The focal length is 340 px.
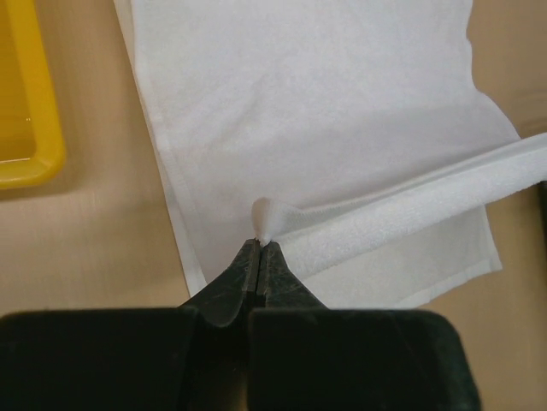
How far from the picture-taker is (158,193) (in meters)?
0.252

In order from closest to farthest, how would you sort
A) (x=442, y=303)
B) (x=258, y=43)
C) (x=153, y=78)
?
1. (x=153, y=78)
2. (x=258, y=43)
3. (x=442, y=303)

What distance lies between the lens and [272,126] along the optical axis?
0.289 meters

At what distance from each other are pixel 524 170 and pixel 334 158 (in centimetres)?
14.5

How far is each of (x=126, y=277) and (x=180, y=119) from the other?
12.5cm

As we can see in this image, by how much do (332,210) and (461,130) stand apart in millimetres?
278

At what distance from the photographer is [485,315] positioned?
405 mm

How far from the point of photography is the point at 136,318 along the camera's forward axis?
3.3 centimetres

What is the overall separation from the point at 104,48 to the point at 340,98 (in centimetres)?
20.3

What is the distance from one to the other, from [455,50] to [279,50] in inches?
9.22

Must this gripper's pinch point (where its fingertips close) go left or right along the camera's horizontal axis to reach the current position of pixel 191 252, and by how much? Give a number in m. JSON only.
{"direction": "left", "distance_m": 0.060}

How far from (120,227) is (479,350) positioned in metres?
0.422

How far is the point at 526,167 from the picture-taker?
22.9cm

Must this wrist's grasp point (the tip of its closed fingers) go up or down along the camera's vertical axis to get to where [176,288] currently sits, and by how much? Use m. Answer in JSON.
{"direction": "down", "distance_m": 0.043}

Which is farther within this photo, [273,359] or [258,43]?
[258,43]

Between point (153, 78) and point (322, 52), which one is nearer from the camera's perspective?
point (153, 78)

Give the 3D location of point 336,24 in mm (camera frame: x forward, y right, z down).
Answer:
(322, 59, -180)

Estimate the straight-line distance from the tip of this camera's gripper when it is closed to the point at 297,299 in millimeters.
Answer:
69

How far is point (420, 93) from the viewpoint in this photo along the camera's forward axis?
0.365 metres

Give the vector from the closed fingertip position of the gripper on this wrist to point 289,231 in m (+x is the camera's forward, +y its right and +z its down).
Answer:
(0.020, 0.013, -0.006)

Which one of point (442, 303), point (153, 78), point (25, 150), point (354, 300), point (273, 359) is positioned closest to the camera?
point (273, 359)

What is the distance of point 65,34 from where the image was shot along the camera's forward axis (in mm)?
229

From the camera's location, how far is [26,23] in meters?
0.169

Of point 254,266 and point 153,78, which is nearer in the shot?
point 254,266

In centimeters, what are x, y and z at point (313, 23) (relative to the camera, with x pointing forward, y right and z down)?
(31.1, 3.5, -17.5)

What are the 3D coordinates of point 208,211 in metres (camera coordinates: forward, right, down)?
(0.264, -0.053, 0.001)

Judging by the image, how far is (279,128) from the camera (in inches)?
11.48
